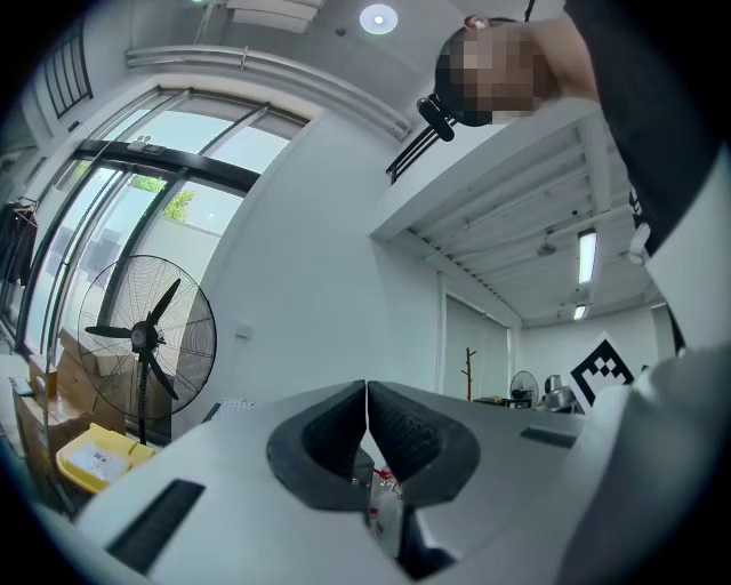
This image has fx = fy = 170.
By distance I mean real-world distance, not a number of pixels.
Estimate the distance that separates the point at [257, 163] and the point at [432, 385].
~3.05 m
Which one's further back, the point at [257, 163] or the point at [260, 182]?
The point at [257, 163]
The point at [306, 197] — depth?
~1.36 m
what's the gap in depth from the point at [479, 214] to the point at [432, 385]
~0.24 m
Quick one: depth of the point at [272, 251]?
~1.13 m
